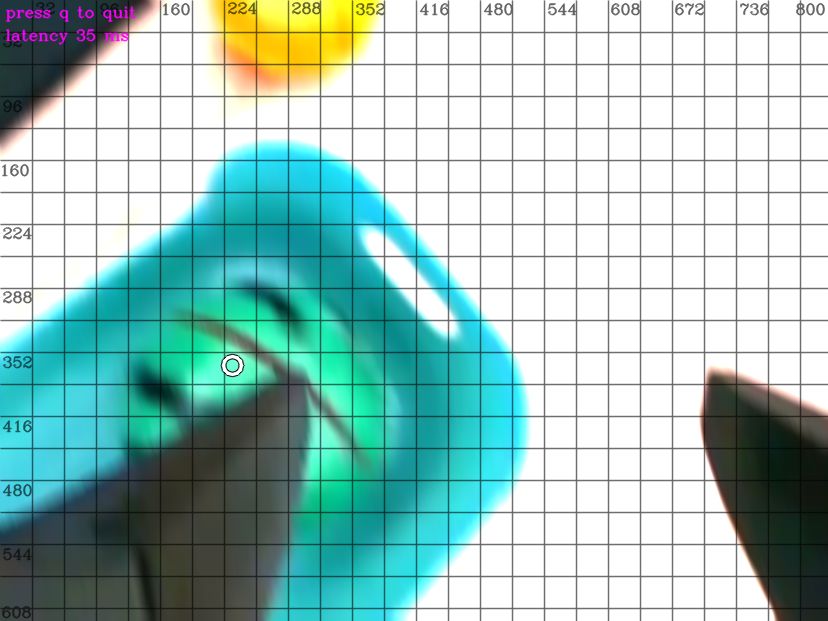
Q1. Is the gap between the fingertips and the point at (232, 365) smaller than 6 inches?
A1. yep

